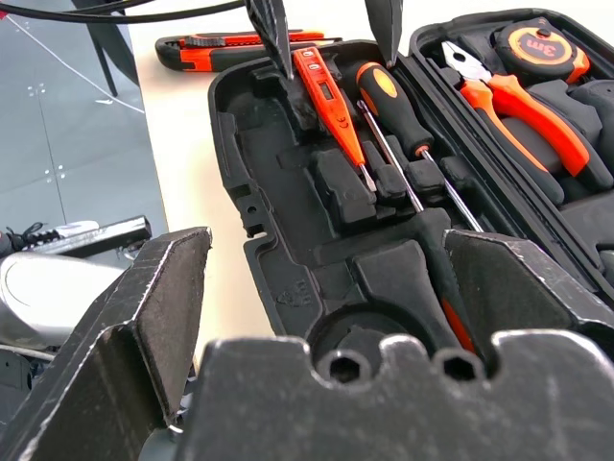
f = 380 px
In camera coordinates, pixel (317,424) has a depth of 4.4 centimetres.
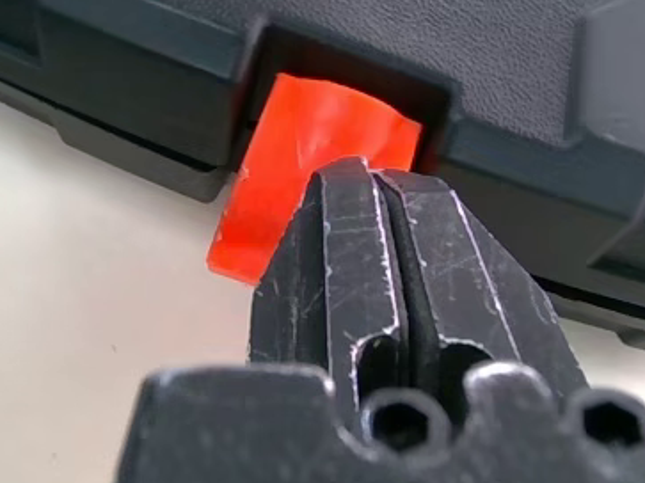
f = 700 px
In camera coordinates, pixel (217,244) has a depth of 12.3 centimetres.
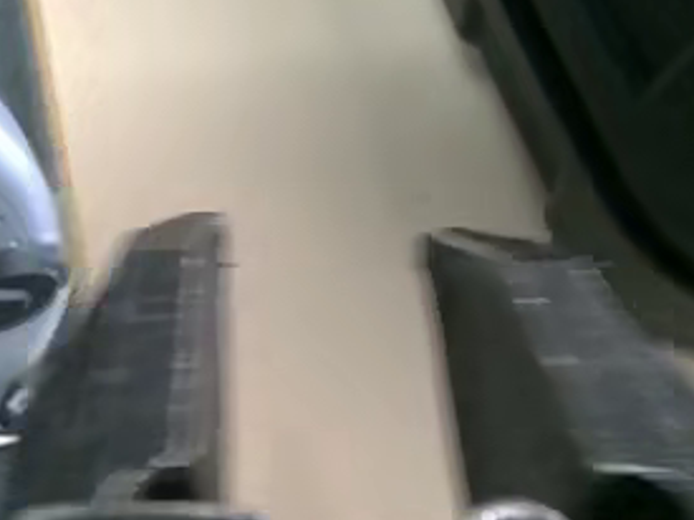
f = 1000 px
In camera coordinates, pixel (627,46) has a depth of 12.7 centimetres.
